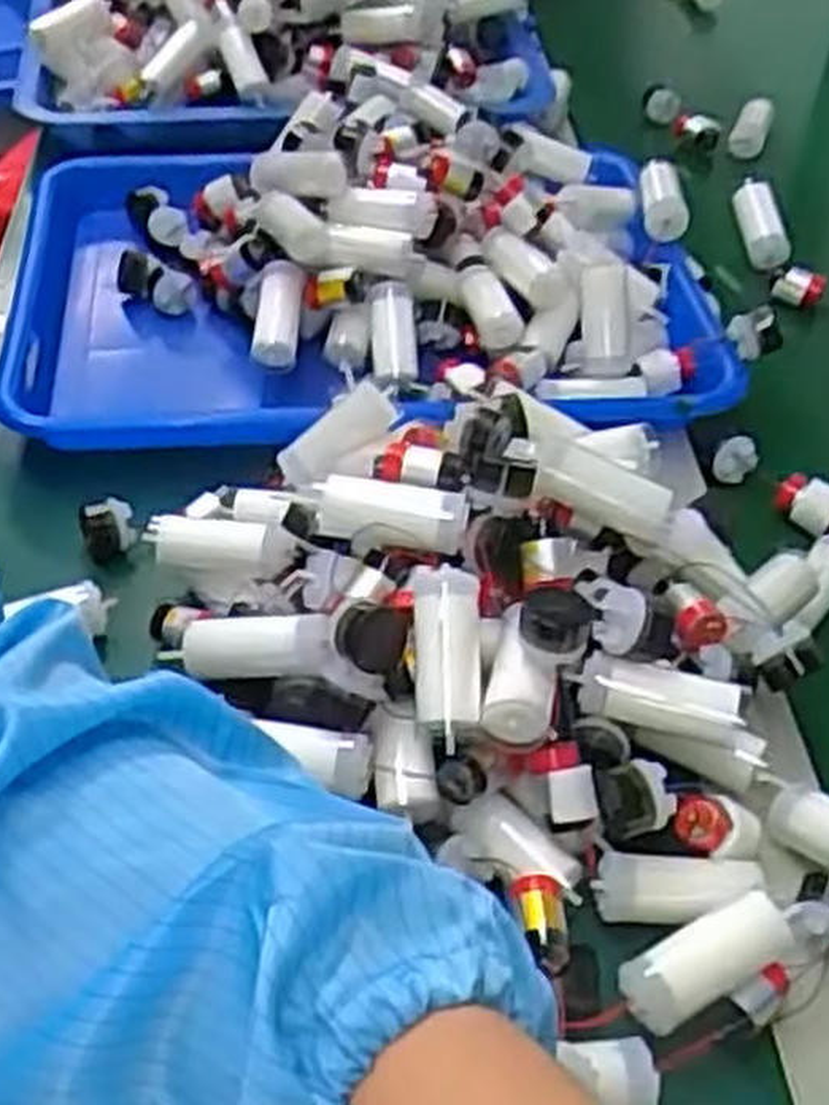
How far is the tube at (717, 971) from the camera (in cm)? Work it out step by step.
Edge pixels: (627, 1009), (783, 910)
Actual size ≈ 5.2 cm
Size in pixels = sqrt((783 - 627)^2 + (1009 - 910)^2) = 185 px
Focal length ≈ 1240 px
Distance from the camera = focal length * actual size / size in pixels = 1240 * 5.2 / 185 = 34.9 cm
